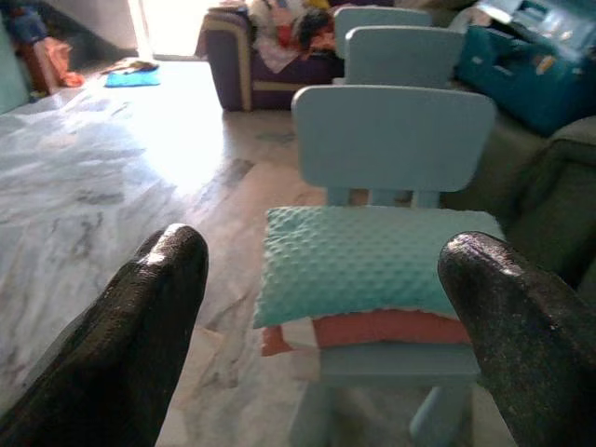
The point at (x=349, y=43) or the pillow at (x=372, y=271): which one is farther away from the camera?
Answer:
the point at (x=349, y=43)
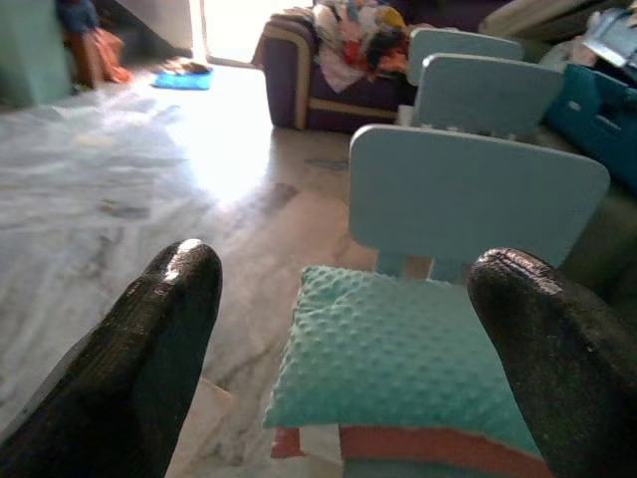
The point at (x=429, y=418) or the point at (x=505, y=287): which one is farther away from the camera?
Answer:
the point at (x=429, y=418)
